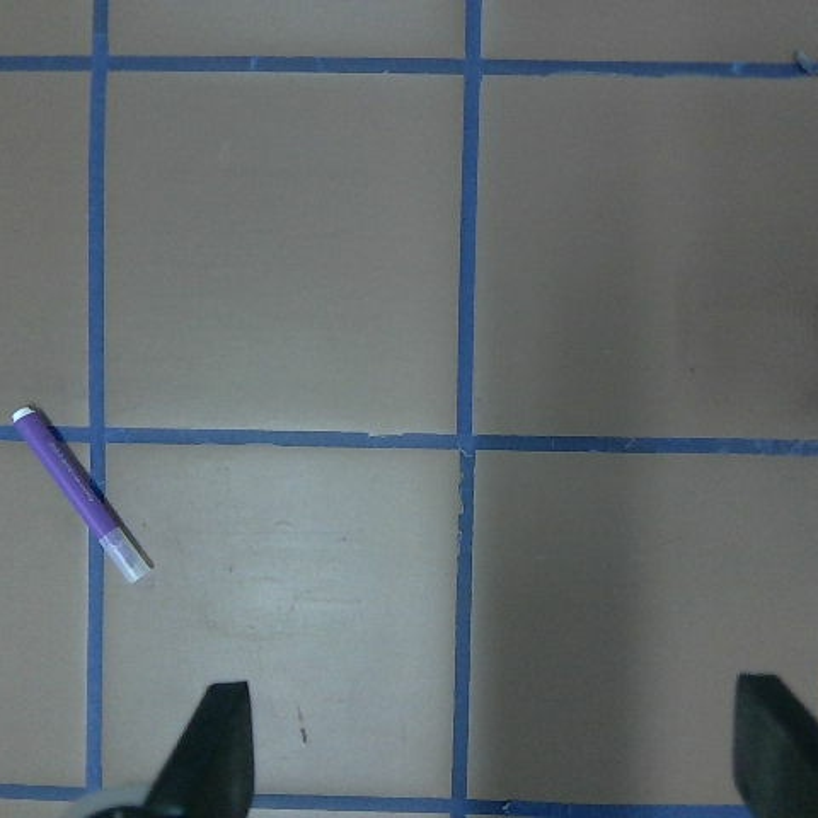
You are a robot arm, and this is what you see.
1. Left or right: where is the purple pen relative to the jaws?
left
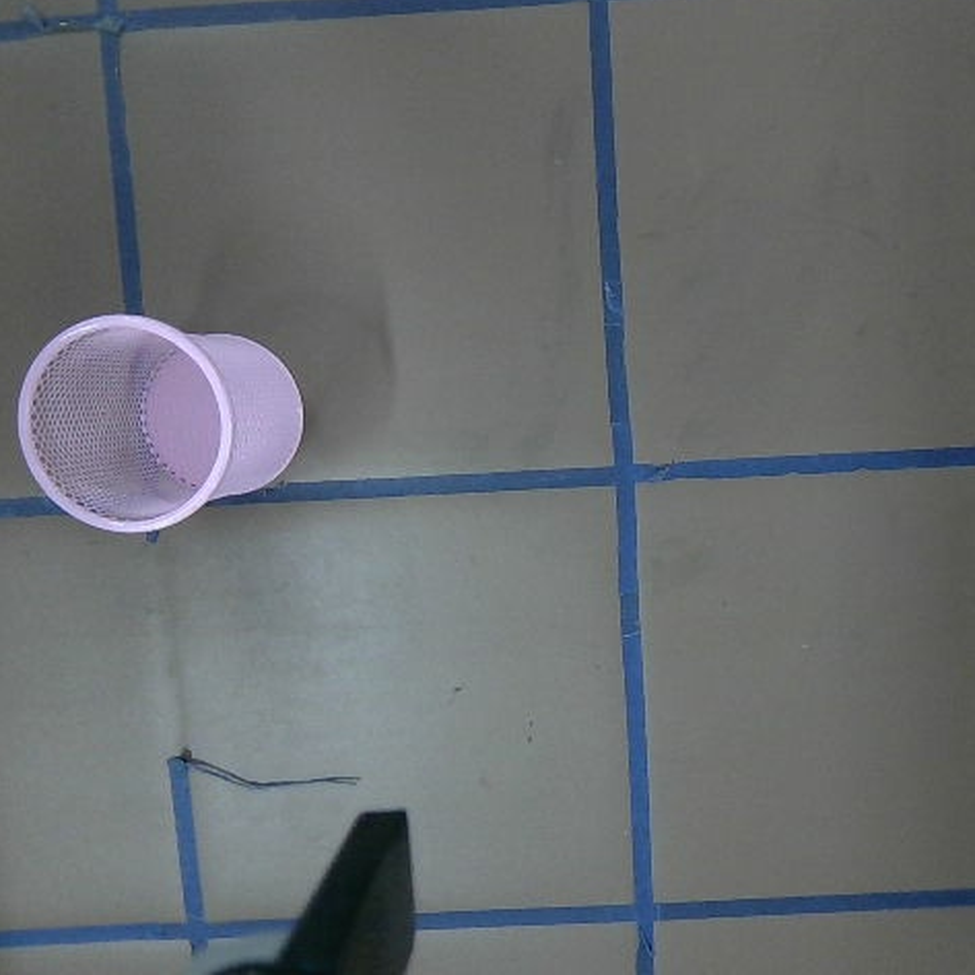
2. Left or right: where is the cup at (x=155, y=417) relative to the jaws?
left
